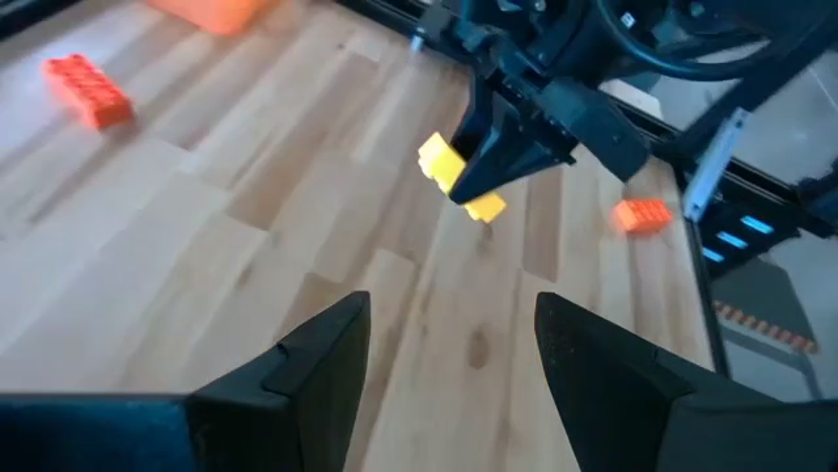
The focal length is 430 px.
To drag a cursor across this photo from the red block @ <85, 87> to the yellow block @ <440, 161>, which way would you move the mouse, right or left?
right
A person facing toward the camera: which side of the yellow block @ <440, 161> is the red block @ <85, 87> on for them, right or left?
right
